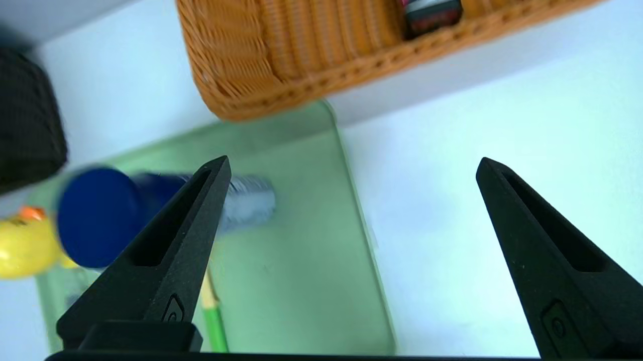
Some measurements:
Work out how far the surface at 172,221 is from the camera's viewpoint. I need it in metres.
Looks like 0.095 metres.

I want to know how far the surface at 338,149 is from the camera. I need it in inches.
12.1 inches, roughly.

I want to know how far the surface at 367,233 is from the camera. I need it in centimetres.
The surface at 367,233 sits about 30.1 centimetres away.

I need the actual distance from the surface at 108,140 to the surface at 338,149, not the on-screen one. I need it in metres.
Estimated: 0.264 metres.

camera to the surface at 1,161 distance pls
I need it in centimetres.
About 29.0 centimetres from the camera.

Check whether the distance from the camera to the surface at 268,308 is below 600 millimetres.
yes

